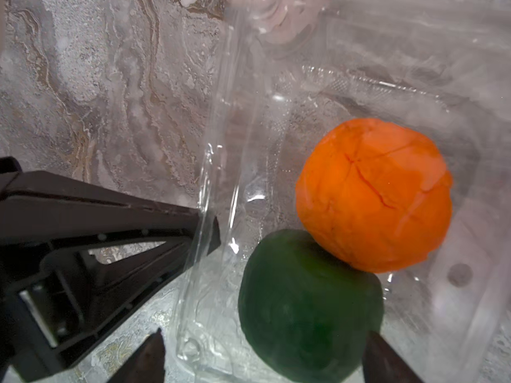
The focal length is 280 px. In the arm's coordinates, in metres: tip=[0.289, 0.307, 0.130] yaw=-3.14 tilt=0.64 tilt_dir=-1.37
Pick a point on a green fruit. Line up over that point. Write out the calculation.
Green fruit: pixel (310, 305)
Spot straight below the gripper: (269, 324)
Gap right in the picture: about 0.018 m
Gap up in the picture: about 0.009 m
Picture right, in the arm's axes = (cos(yaw), sin(yaw)) = (cos(-3.14), sin(-3.14)) = (-1.000, -0.002)
Picture up, in the arm's axes = (-sin(yaw), cos(yaw)) = (0.002, -1.000)
Move = gap right * picture right + gap up * picture up = 0.018 * (-1.000, -0.002) + 0.009 * (0.002, -1.000) = (-0.018, -0.009) m
New position = tip + move = (0.289, 0.307) + (-0.018, -0.009) = (0.271, 0.298) m
Distance to move = sqrt((-0.018)^2 + (-0.009)^2) = 0.02012 m
Lined up before moving (within 0.02 m)? 0.02012 >= 0.02, so no
